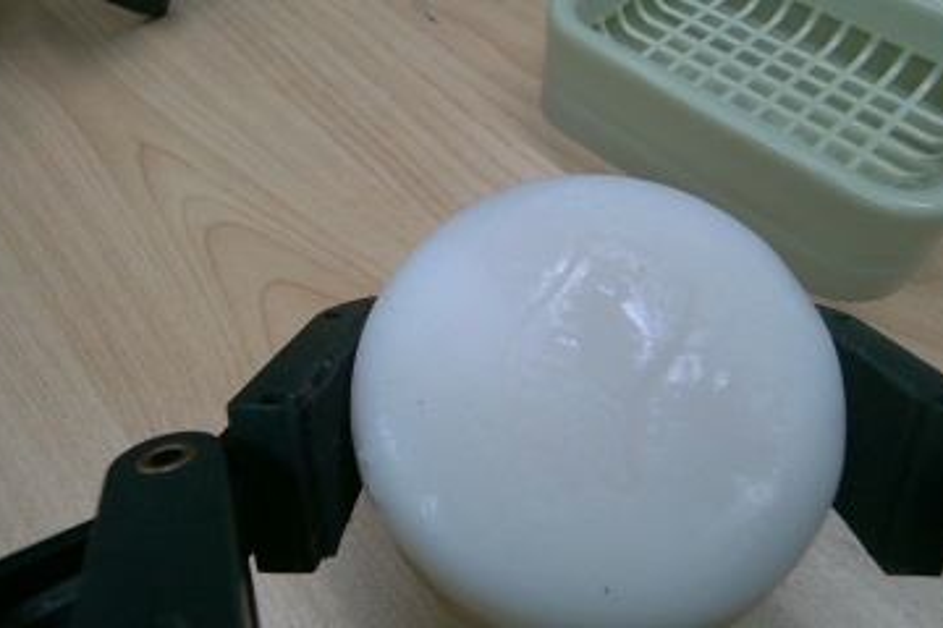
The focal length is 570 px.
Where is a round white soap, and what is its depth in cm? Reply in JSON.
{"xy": [598, 401], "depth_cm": 6.5}
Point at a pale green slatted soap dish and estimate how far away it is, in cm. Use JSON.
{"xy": [834, 113], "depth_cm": 15.9}
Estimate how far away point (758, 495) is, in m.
0.062
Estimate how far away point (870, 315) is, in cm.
14.4
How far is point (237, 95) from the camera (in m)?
0.192
